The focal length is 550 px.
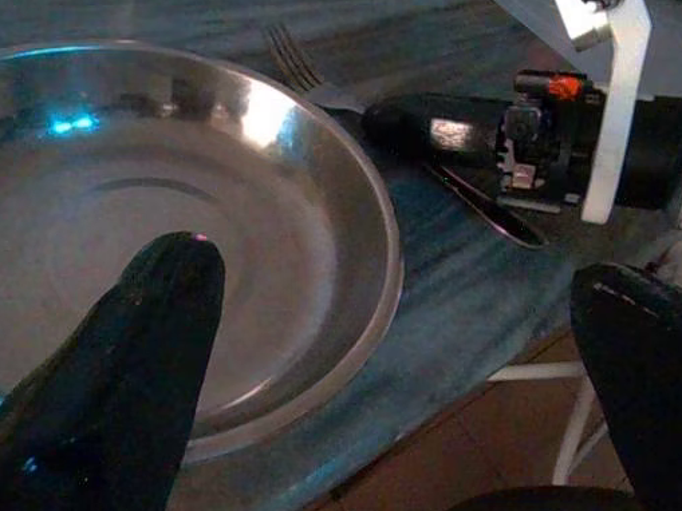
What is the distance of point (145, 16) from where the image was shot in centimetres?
27.6

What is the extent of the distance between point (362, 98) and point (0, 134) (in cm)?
16.7

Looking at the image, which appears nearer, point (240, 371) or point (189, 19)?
point (240, 371)

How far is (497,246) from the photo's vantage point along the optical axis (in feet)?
0.80

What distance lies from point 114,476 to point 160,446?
1.2 cm

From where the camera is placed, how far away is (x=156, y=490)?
0.07m

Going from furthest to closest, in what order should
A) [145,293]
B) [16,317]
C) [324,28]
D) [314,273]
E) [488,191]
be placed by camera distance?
[324,28] → [488,191] → [314,273] → [16,317] → [145,293]

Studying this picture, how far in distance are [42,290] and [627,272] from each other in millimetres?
164

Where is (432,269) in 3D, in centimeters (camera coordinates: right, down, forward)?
(3.7, 0.6, 22.2)

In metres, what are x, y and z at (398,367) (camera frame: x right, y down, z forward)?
(0.020, 0.039, 0.192)

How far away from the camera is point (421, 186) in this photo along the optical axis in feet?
0.83

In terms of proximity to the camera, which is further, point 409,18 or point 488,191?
point 409,18

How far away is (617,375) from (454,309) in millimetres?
129

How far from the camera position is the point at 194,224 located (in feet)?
0.66

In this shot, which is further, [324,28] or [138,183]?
[324,28]

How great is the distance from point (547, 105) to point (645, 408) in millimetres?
159

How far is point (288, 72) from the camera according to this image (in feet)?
0.90

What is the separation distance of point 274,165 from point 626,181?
0.458 ft

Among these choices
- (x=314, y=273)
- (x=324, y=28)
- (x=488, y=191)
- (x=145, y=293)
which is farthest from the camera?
(x=324, y=28)

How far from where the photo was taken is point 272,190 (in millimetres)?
217

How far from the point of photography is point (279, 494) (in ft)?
0.51

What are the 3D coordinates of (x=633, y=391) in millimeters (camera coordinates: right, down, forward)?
(44, 20, 80)

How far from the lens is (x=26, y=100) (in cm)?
19.1
